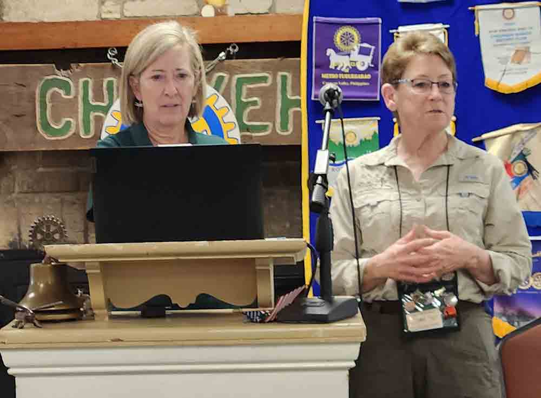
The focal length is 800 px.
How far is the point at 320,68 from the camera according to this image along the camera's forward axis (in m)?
3.31

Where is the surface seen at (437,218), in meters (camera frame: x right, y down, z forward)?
(0.43, 0.05, 2.06)

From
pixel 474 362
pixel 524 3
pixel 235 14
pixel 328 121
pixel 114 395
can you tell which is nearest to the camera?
pixel 114 395

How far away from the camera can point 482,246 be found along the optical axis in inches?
82.0

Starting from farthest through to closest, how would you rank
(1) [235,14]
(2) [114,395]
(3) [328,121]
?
1. (1) [235,14]
2. (3) [328,121]
3. (2) [114,395]

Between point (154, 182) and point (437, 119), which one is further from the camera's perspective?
point (437, 119)

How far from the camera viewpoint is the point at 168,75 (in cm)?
203

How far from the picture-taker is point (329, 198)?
3.17 metres

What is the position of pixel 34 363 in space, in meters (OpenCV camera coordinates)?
(-0.40, 0.28, 1.36)

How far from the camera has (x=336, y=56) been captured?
331 centimetres

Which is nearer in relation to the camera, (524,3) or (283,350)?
(283,350)

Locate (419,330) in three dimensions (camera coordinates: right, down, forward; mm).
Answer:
(372, 328, 1997)

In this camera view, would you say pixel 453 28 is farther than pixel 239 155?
Yes

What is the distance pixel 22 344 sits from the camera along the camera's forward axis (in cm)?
136

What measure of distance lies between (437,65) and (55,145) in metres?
2.10

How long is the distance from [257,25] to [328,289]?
7.66ft

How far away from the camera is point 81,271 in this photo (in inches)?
137

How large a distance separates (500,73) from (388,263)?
4.94ft

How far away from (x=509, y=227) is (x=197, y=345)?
1.03m

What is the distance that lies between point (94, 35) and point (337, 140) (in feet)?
4.20

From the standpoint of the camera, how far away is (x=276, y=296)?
3371 mm

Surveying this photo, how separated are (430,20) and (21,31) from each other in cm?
188

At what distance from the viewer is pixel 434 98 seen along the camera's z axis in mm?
2164
